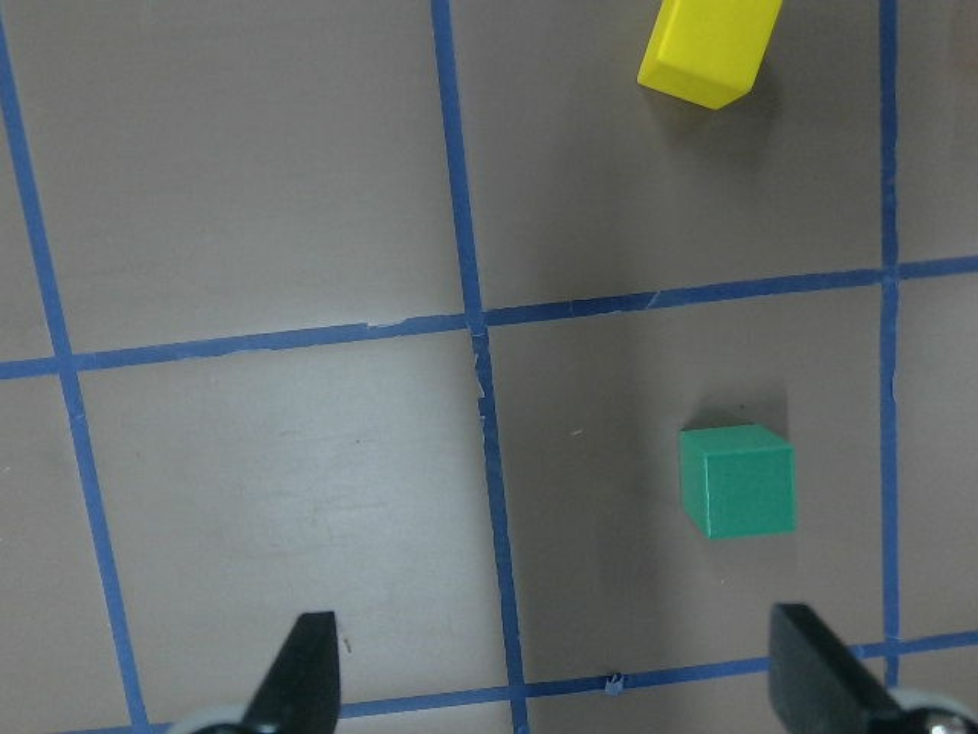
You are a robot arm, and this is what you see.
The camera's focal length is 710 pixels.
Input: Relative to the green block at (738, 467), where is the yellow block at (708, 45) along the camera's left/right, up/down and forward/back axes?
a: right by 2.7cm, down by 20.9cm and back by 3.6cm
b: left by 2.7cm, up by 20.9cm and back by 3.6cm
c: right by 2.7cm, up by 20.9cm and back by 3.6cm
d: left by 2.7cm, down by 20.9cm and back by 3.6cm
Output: b
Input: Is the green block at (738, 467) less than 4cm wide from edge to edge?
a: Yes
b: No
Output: b
